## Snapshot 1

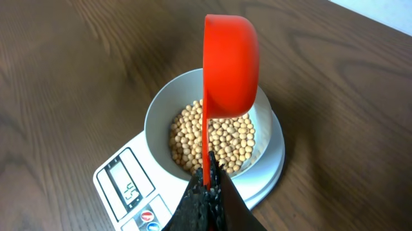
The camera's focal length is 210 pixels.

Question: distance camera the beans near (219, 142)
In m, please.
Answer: Approximately 0.217m

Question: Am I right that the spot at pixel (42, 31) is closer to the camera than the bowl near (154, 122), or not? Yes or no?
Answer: No

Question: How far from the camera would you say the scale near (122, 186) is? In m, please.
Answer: Approximately 0.244m

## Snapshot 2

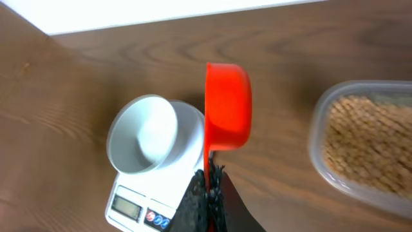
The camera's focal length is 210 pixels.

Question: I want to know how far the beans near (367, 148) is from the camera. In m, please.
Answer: Approximately 0.204m

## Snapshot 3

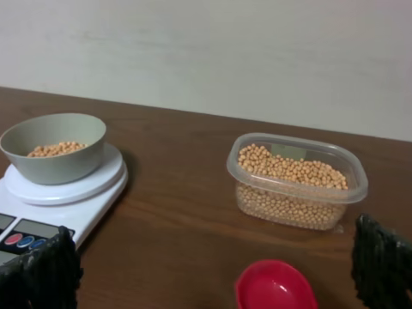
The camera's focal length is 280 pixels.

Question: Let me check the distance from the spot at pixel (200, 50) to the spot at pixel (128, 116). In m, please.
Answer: Approximately 0.205m

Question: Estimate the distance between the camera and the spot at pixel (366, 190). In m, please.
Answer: Approximately 0.296m

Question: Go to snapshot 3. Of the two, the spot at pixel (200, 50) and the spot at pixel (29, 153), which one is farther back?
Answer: The spot at pixel (200, 50)

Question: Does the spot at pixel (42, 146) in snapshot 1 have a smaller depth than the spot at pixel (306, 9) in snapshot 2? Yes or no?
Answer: Yes

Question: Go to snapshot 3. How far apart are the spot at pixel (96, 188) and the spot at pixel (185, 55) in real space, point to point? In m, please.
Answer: Approximately 0.361m

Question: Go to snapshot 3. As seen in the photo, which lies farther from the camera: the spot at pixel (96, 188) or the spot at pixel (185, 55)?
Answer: The spot at pixel (185, 55)

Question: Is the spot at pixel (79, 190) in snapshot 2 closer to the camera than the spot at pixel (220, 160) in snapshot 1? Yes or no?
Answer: No

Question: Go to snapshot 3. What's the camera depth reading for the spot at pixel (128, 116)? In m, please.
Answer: Approximately 0.604m

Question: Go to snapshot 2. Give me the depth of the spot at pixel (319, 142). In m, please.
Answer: Approximately 0.214m

